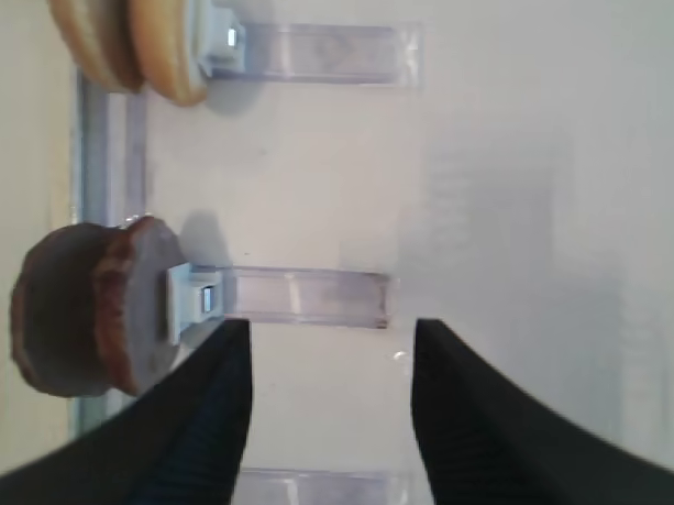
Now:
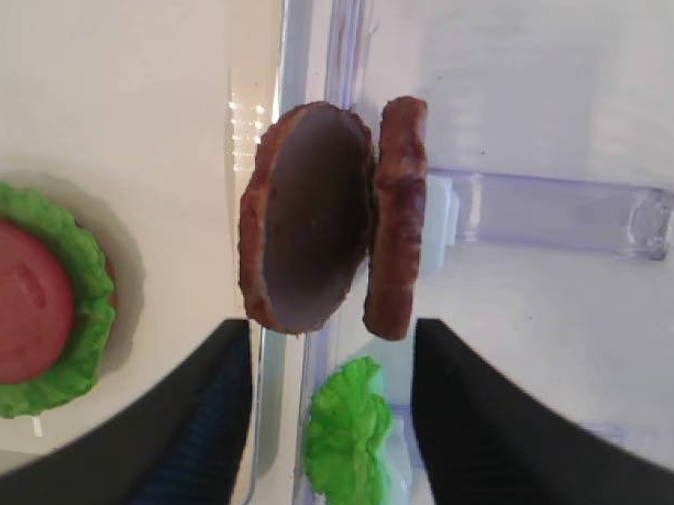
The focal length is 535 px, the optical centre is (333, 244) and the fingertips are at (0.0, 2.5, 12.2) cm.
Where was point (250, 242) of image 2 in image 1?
[15, 325]
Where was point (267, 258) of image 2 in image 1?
[28, 336]
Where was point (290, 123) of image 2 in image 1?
[49, 239]
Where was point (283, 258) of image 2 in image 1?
[46, 336]
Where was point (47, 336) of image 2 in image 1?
out of view
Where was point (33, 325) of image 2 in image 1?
out of view
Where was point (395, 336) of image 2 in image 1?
[131, 391]
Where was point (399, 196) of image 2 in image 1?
[105, 284]
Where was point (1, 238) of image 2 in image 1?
out of view
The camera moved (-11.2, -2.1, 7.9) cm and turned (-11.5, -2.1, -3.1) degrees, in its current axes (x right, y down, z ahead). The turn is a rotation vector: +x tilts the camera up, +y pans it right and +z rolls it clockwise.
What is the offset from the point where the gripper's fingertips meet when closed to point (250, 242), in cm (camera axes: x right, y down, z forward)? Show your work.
In image 1: (15, 325)
Lens distortion: small
With the camera's turn undone = (15, 325) rotated by (11.5, 2.1, 3.1) degrees = (42, 200)
Shift in x = 42 - 250 = -208 px
Pixels from centre = 42 - 333 = -291 px
Depth = (focal length * move right - pixels from centre * move ahead) / shift = (535 * (-11.2) - (-291) * 7.9) / (-208) = (-5992 - (-2298.9)) / (-208) = -3693.1 / (-208) = 17.8 cm
Right of the camera = (x - centre x) * depth / focal length = (250 - 333) * 17.8 / 535 = -2.8 cm
Down from the camera = (y - centre y) * depth / focal length = (242 - 244) * 17.8 / 535 = -0.1 cm
Offset = (right, down, depth) - fingertips = (-2.8, -0.1, 17.8) - (0.0, 2.5, 12.2) = (-2.8, -2.6, 5.6) cm
Is that point where the fingertips would close? no
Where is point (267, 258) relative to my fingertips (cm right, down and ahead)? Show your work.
In image 1: (28, 336)
Lens distortion: small
With the camera's turn undone = (28, 336) rotated by (11.5, 2.1, 3.1) degrees = (55, 211)
Shift in x = 55 - 267 = -212 px
Pixels from centre = 55 - 333 = -278 px
Depth = (focal length * move right - pixels from centre * move ahead) / shift = (535 * (-11.2) - (-278) * 7.9) / (-212) = (-5992 - (-2196.2)) / (-212) = -3795.8 / (-212) = 17.9 cm
Right of the camera = (x - centre x) * depth / focal length = (267 - 333) * 17.9 / 535 = -2.2 cm
Down from the camera = (y - centre y) * depth / focal length = (258 - 244) * 17.9 / 535 = 0.5 cm
Offset = (right, down, depth) - fingertips = (-2.2, 0.5, 17.9) - (0.0, 2.5, 12.2) = (-2.2, -2.0, 5.7) cm
Is that point where the fingertips would close? no
